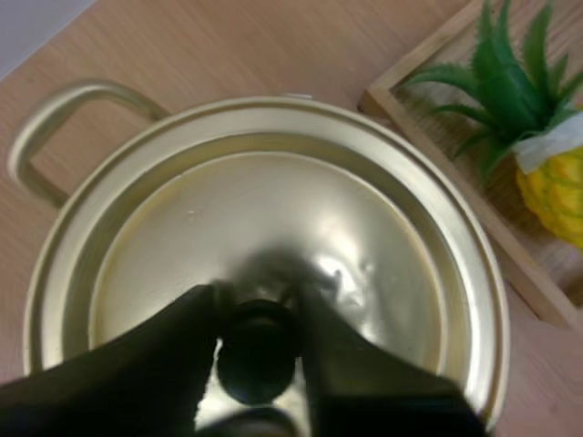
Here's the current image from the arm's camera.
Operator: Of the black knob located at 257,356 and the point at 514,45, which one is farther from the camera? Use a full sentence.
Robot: When the point at 514,45 and the black knob located at 257,356 are compared by camera distance, the farther is the point at 514,45.
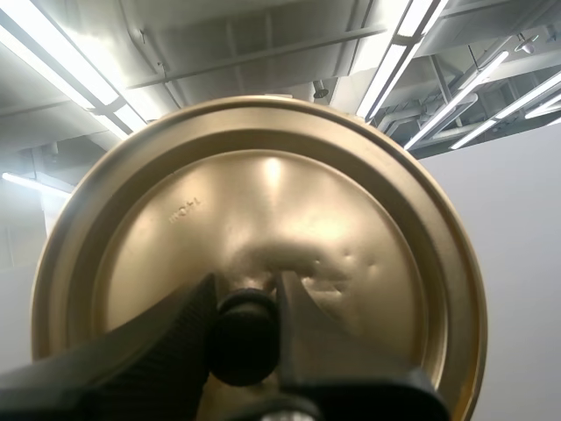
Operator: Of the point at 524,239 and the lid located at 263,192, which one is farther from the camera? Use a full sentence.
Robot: When the lid located at 263,192 and the point at 524,239 are compared by camera distance, the farther is the point at 524,239.
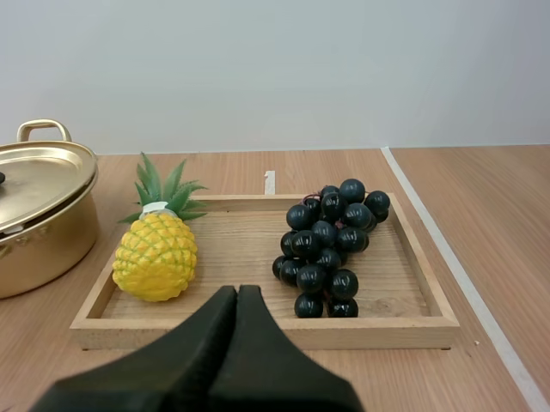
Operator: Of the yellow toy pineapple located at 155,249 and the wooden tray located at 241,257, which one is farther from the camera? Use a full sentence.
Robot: When the wooden tray located at 241,257 and the yellow toy pineapple located at 155,249 are compared by camera distance, the farther is the wooden tray.
